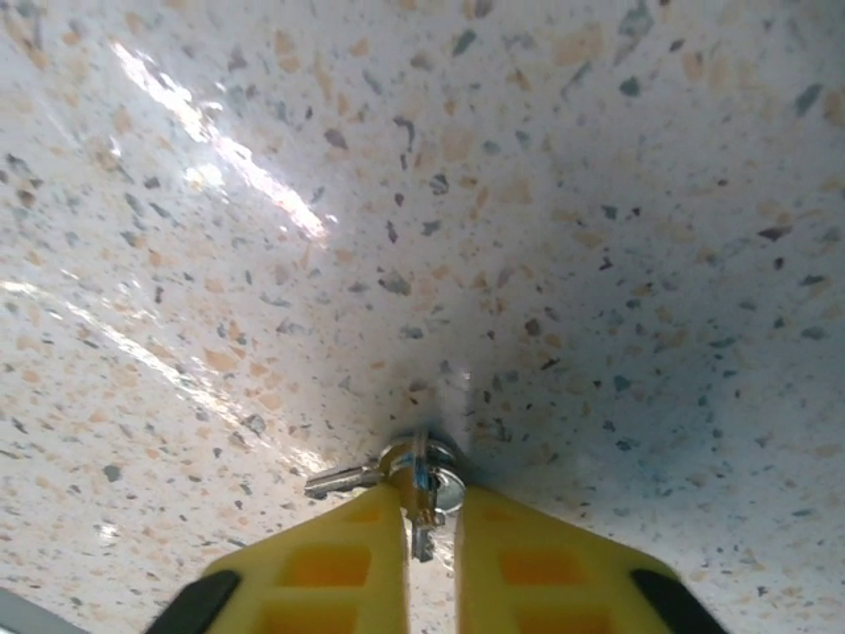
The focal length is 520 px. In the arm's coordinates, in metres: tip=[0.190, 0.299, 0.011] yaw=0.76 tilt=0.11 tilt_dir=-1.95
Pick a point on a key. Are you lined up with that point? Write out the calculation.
Key: at (425, 486)
Spot straight below the gripper: (432, 514)
Offset right in the image ≈ -0.001 m
Offset up in the image ≈ 0.009 m
Image right, in the arm's axes = (cos(yaw), sin(yaw)) = (cos(0.76), sin(0.76)) = (0.725, 0.689)
Image up, in the arm's axes = (-sin(yaw), cos(yaw)) = (-0.689, 0.725)
Move = offset right × image right + offset up × image up = -0.001 × (0.725, 0.689) + 0.009 × (-0.689, 0.725) = (-0.007, 0.006) m
New position = tip + move = (0.190, 0.299) + (-0.007, 0.006) = (0.183, 0.305) m
Distance to move = √((-0.007)² + 0.006²) = 0.009 m
Lined up (within 0.02 m)? 0.009 < 0.02, so yes
